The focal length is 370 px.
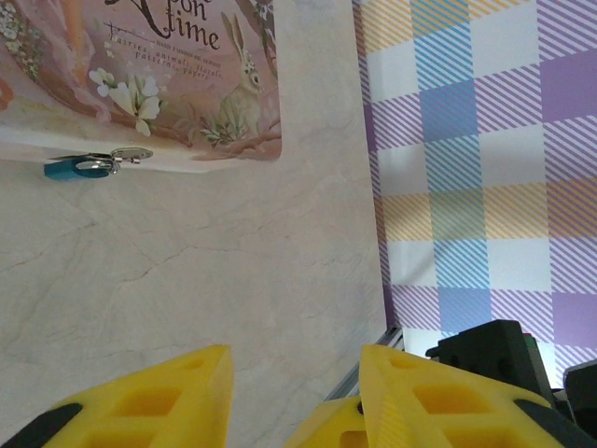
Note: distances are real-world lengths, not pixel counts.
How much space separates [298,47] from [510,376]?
444 mm

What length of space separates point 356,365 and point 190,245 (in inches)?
14.50

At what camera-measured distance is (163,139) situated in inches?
7.76

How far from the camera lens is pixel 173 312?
298 millimetres

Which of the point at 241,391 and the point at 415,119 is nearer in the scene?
the point at 241,391

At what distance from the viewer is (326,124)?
0.514 m

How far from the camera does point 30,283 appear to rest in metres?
0.217

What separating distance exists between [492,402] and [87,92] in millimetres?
188

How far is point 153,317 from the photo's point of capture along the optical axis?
0.927 feet

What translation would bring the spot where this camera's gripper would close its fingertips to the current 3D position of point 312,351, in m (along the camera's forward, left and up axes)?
(0.372, -0.024, -0.125)

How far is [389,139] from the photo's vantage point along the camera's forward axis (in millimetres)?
676

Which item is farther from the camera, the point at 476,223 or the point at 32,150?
the point at 476,223

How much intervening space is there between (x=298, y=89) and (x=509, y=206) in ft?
1.291

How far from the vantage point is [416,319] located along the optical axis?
71.1cm

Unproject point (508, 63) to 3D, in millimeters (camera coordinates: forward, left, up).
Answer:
(553, -329, 248)

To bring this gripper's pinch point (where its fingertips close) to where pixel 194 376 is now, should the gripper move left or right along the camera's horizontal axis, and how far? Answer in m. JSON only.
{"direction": "left", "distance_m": 0.021}

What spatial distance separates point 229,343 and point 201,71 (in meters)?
0.241

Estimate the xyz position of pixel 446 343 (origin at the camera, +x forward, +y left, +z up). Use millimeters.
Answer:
(159, -67, -51)

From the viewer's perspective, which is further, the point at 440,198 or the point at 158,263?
the point at 440,198

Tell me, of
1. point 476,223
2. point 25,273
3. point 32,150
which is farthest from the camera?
point 476,223

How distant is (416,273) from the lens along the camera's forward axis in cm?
69.4

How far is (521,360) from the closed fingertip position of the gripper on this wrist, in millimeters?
87

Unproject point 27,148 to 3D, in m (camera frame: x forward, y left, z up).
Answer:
(0.171, 0.125, 0.036)

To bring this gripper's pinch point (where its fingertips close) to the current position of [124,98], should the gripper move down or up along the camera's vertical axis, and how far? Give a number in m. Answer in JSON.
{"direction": "up", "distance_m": 0.098}

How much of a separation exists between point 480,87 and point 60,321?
24.98 inches

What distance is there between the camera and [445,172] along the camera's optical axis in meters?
0.633

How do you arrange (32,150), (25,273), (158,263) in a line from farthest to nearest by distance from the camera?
(158,263), (25,273), (32,150)
